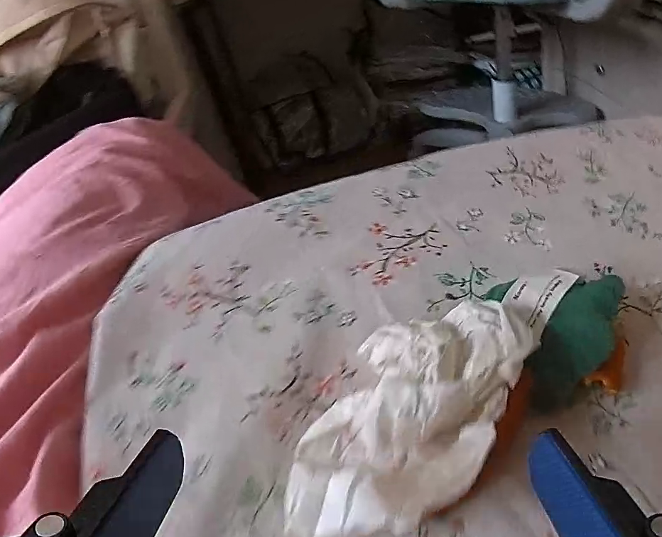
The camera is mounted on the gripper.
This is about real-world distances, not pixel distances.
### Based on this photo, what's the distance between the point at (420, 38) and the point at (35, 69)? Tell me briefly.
42 inches or so.

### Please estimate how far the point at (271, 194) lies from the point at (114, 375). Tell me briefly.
38 inches or so.

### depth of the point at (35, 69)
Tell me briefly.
Somewhere near 23 inches.

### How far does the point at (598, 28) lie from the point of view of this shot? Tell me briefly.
Approximately 29 inches.

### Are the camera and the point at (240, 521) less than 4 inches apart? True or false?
false

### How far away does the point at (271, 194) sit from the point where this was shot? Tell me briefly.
Roughly 45 inches.

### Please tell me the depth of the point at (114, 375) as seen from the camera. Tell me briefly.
Estimated at 9 inches.

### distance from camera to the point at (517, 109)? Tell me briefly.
31 inches.

